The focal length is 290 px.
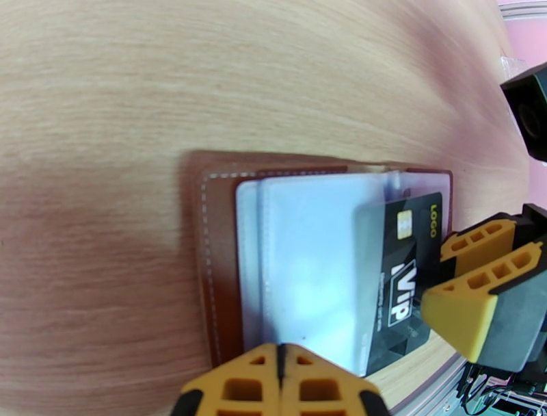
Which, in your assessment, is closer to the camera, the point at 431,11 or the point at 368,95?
the point at 368,95

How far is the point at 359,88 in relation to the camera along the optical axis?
111 millimetres

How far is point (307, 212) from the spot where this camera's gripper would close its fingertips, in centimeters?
4.9

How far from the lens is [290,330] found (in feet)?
0.31

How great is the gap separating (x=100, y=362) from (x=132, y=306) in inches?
0.98

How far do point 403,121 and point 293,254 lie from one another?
92 mm

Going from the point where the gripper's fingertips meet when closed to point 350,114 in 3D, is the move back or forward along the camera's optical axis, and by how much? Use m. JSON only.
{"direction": "forward", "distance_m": 0.019}

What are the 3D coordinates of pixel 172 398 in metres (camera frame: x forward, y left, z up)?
(0.081, 0.037, -0.066)

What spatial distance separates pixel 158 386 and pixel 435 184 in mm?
154

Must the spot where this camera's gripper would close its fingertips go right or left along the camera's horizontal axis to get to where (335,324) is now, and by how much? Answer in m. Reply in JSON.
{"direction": "right", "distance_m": 0.020}

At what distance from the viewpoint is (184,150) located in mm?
78

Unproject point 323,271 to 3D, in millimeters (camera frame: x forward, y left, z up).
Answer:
(97, -16, -20)

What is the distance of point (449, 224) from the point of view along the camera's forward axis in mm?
154

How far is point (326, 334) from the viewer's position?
102 millimetres

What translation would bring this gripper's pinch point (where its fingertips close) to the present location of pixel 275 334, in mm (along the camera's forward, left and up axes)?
(2, 3, 7)

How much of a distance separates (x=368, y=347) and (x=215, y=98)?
117 mm

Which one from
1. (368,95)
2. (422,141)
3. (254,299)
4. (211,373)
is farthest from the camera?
(422,141)

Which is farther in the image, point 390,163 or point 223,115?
point 390,163

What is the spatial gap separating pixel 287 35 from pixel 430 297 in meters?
0.12

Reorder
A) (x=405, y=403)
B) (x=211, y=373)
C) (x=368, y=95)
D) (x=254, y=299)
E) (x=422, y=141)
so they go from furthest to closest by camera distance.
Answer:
(x=405, y=403) → (x=422, y=141) → (x=368, y=95) → (x=254, y=299) → (x=211, y=373)

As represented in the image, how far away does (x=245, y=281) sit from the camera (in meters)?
0.09

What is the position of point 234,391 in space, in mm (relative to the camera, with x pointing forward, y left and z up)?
(70, 12, -51)

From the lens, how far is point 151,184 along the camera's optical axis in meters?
0.07

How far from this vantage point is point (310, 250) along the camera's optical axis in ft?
0.31

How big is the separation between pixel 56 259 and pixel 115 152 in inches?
1.37

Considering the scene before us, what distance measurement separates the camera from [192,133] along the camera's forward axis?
7.8 centimetres
